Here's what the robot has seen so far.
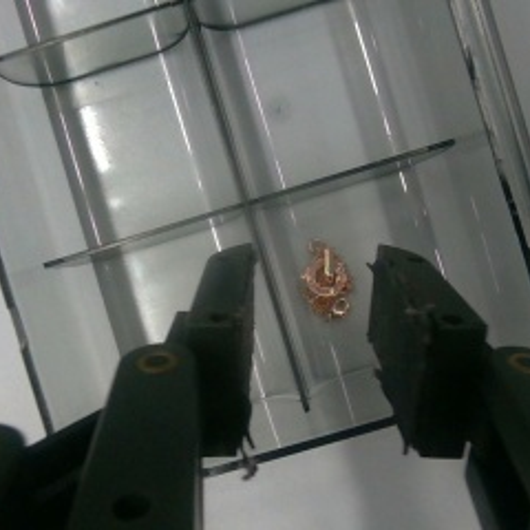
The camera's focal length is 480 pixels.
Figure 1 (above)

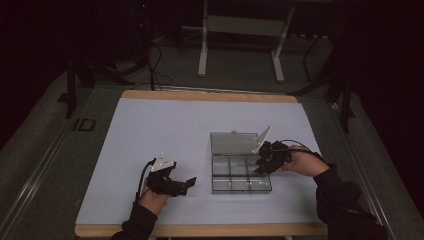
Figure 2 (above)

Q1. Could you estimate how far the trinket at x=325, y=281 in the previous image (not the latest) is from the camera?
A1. ~15.4cm

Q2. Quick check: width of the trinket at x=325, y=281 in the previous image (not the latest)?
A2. ~1.5cm

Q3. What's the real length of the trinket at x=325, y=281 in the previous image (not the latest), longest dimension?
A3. ~2.3cm

